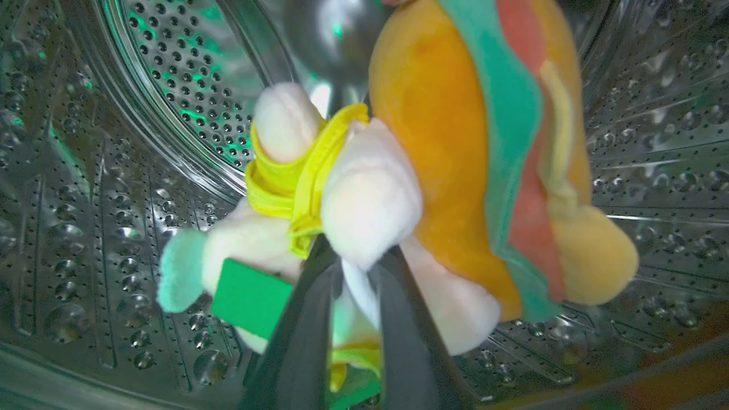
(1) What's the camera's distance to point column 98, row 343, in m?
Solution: I'd say 0.133 metres.
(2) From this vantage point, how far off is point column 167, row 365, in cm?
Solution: Roughly 14.5 centimetres from the viewpoint.
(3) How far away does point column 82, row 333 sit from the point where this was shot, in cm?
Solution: Point column 82, row 333 sits about 13.1 centimetres away.
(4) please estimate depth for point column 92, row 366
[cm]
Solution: That's 12.4 centimetres.
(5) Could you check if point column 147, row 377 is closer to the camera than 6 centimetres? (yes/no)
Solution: No.
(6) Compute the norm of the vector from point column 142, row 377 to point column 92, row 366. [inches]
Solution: Just about 0.9 inches.
